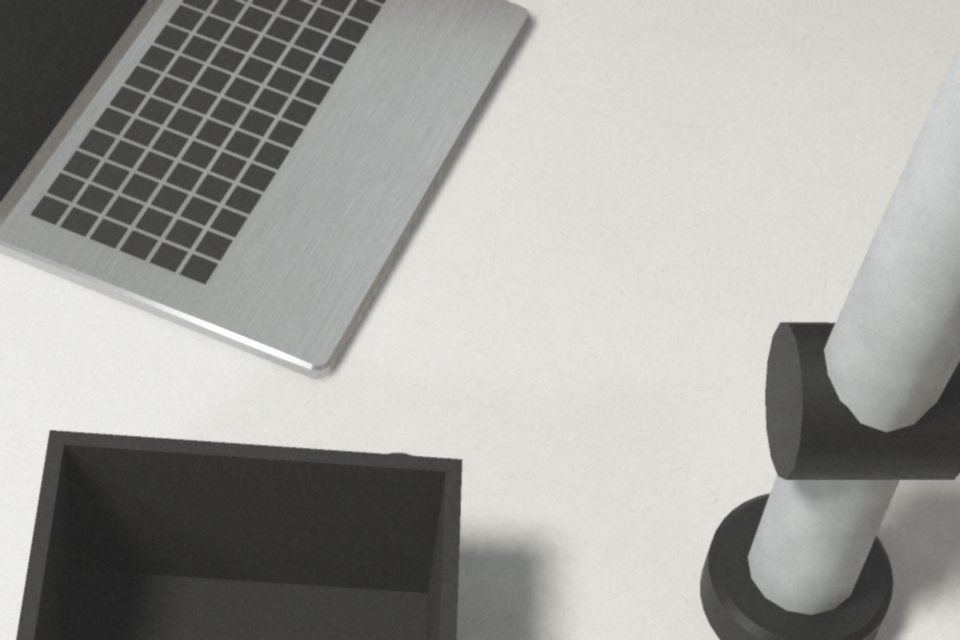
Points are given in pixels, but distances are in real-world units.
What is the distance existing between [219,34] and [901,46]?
435mm

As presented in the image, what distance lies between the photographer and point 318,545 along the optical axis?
120.8cm

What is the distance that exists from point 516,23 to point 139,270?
0.302 metres

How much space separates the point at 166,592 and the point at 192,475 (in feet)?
0.325

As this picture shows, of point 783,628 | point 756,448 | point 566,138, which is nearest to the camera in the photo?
point 783,628

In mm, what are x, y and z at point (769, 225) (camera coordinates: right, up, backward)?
(173, 57, -1420)

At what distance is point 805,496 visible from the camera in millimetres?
1145

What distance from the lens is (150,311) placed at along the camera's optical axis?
1335 mm

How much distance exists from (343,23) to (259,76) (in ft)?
0.227

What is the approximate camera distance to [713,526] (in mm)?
1288

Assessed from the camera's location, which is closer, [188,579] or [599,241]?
[188,579]

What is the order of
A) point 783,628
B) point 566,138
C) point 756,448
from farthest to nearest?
point 566,138
point 756,448
point 783,628

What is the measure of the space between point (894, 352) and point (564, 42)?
0.521 meters

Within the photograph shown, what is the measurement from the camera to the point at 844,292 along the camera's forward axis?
139.4 centimetres

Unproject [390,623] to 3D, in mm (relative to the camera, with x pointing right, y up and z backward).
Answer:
(-46, -157, -1231)

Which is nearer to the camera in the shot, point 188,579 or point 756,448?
point 188,579

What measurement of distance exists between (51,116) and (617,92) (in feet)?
1.140

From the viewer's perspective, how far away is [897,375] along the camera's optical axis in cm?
104.0

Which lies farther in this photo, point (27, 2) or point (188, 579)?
point (27, 2)

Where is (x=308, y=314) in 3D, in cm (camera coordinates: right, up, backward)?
(-9.6, 0.3, -133.4)

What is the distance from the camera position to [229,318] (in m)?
1.327

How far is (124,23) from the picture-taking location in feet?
4.716

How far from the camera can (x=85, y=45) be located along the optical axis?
140.9 centimetres
